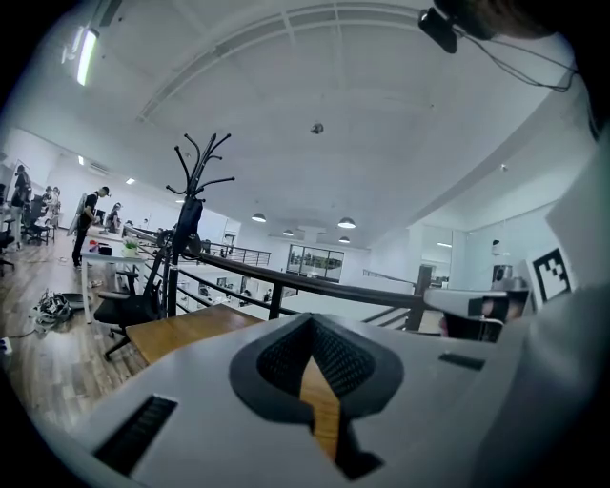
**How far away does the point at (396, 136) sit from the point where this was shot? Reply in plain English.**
Approximately 211 centimetres.

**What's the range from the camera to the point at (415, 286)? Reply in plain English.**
Close to 203 centimetres.

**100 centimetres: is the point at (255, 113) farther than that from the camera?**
yes

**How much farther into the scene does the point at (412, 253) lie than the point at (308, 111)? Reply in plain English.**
Just about 87 centimetres.

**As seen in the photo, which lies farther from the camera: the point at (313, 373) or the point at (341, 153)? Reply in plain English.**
The point at (341, 153) is farther.

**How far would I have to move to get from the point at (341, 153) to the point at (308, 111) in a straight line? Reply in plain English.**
That's roughly 127 centimetres.

